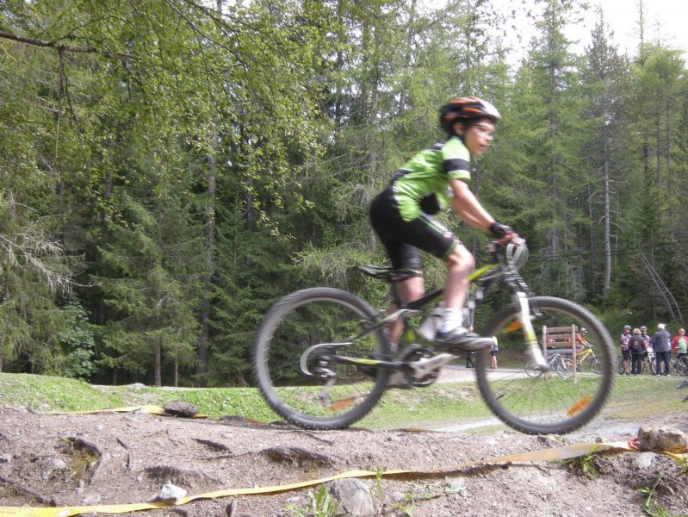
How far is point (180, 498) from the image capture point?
2857mm

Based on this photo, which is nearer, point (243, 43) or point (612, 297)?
point (243, 43)

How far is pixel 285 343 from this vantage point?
157 inches

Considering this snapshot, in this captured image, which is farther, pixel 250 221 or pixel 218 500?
pixel 250 221

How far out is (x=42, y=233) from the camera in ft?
54.7

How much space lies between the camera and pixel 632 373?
19.9 m

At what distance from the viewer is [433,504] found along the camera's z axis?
288 cm

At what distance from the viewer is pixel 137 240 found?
24375mm

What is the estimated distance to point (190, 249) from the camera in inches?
995

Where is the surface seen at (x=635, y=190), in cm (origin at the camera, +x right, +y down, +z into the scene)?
(2186, -508, 4162)

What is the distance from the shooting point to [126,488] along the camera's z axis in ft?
10.4

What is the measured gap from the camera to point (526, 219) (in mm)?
35438

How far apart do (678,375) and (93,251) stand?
25.2 m

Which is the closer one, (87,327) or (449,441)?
(449,441)

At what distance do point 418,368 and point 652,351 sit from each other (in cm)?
2114

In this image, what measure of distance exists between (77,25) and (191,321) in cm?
1803

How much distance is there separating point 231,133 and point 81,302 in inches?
824

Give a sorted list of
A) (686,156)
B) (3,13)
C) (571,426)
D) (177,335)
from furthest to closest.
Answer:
(686,156), (177,335), (3,13), (571,426)

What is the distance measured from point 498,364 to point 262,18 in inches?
239

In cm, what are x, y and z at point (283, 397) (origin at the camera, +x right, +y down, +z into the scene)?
(-42, 97, 385)

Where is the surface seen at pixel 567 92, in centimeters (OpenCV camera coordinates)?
(1482, -1097, 3669)

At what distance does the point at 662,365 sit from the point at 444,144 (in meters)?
22.1

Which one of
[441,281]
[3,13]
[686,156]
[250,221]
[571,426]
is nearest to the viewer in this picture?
[571,426]
